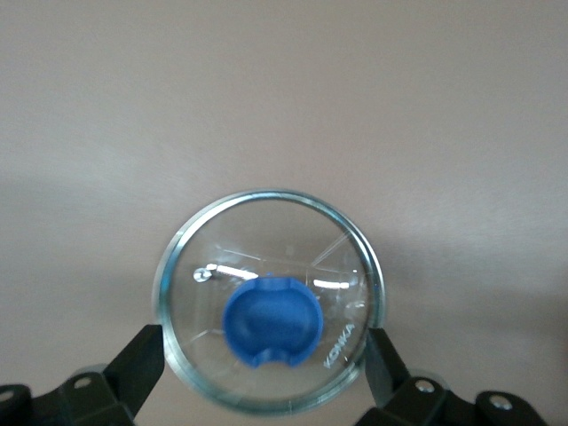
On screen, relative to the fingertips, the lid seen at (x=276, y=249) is higher.
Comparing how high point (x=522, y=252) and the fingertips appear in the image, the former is higher.
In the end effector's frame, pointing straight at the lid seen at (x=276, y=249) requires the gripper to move up.
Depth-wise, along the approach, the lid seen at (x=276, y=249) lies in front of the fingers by 10.6 cm.
